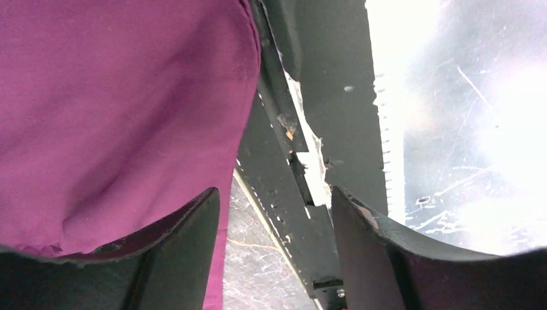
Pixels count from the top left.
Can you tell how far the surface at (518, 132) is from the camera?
19.7 centimeters
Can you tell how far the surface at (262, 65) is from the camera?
16.8 centimeters
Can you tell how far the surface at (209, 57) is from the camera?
16.2 centimeters
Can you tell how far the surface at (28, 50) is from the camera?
16.4 centimeters
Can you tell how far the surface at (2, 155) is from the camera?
22.5 centimeters
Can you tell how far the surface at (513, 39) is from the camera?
15.5 centimeters
